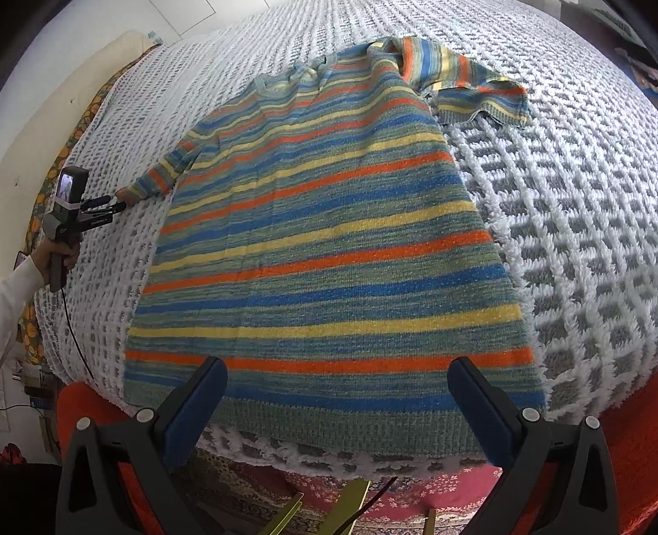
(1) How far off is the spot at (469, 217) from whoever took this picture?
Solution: Roughly 16.4 cm
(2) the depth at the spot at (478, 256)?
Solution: Roughly 15.1 cm
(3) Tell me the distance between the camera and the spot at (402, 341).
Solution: Roughly 15.3 cm
